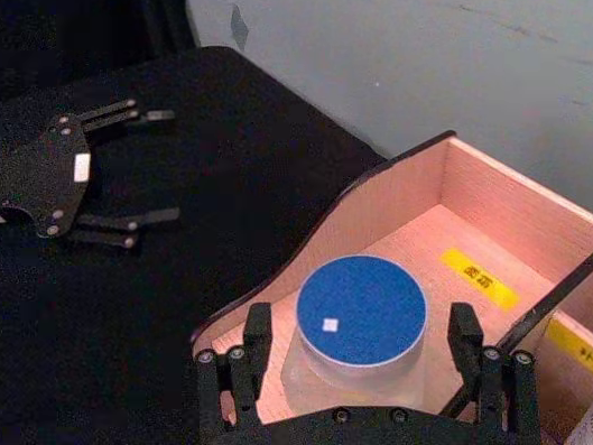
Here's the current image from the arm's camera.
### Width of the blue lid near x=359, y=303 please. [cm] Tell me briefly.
The breadth of the blue lid near x=359, y=303 is about 4.9 centimeters.

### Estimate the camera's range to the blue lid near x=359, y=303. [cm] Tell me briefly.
The blue lid near x=359, y=303 appears at a camera distance of 17.0 centimeters.

